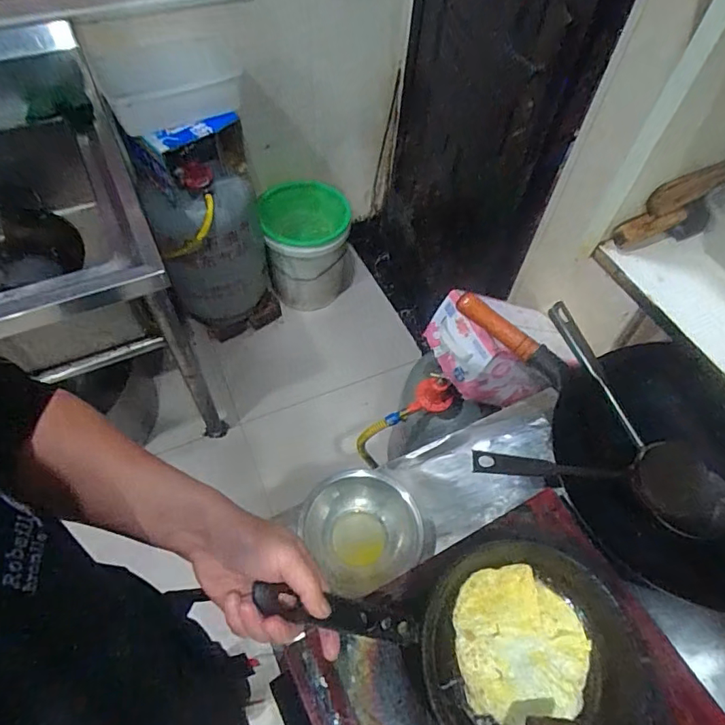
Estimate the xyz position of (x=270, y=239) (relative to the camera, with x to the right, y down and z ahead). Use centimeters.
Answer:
(-28.7, -38.5, 156.1)

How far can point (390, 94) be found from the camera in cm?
159.0

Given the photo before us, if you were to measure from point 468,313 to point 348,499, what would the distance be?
323mm

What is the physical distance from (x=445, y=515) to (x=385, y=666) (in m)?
0.223

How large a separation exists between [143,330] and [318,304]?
35.68 inches

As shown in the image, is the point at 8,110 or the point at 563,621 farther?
the point at 8,110

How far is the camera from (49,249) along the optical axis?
3.812 feet

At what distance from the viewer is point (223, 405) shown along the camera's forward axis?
162.8 cm

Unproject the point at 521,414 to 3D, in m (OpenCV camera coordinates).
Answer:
(0.247, 0.081, 0.779)

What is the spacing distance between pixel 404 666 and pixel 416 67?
1554mm

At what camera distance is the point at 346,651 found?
528mm

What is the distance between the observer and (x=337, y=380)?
69.19 inches

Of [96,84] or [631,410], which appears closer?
[631,410]

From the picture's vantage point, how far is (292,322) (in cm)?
188.2

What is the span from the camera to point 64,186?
122.0 cm

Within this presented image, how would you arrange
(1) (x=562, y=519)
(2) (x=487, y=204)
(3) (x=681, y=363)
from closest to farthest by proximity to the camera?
1. (1) (x=562, y=519)
2. (3) (x=681, y=363)
3. (2) (x=487, y=204)

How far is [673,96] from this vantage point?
39.8cm

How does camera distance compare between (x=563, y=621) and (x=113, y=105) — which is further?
(x=113, y=105)

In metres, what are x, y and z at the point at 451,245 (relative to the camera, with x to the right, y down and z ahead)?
(0.316, -0.412, 1.771)

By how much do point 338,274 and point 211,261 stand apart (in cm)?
47.5

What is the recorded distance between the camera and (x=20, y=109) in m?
1.078

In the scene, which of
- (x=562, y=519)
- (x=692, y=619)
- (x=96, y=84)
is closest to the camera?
(x=562, y=519)

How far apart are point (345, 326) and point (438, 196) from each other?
22.53 inches
